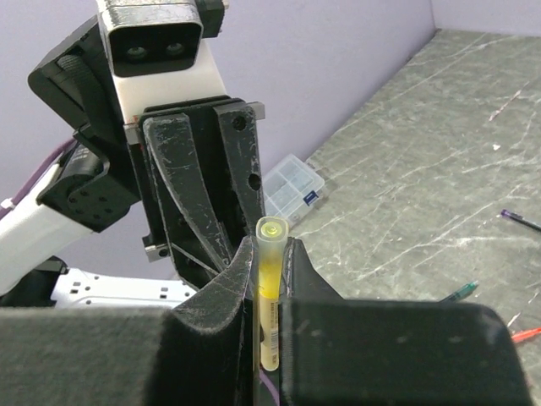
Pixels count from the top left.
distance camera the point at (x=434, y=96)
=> 72.0 centimeters.
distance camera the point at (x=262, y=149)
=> 77.7 centimeters.
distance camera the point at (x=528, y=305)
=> 42.3 centimeters.
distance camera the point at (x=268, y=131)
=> 76.5 centimeters.
